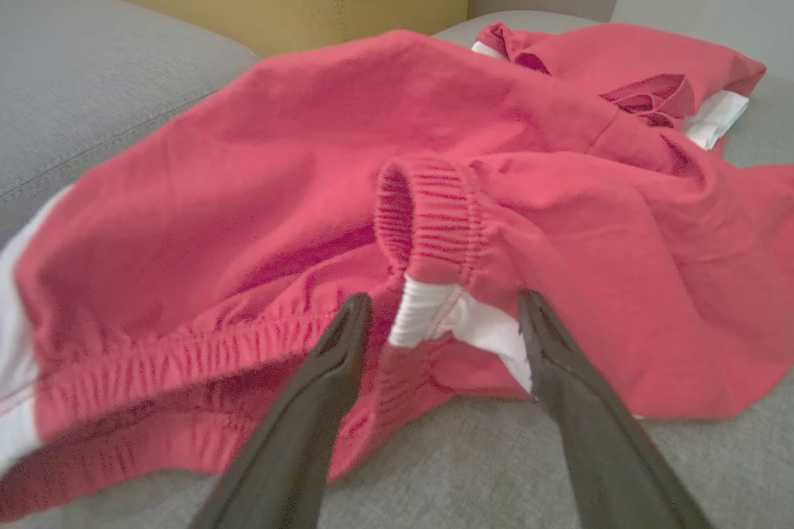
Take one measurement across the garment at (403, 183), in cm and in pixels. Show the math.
Physical size ≈ 12.9 cm
Edge pixels: (381, 36), (438, 405)
Size in the image = √((438 − 381)² + (405 − 36)²) = 373 px
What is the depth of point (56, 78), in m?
0.346
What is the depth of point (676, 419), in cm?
13.7
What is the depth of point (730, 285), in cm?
12.9
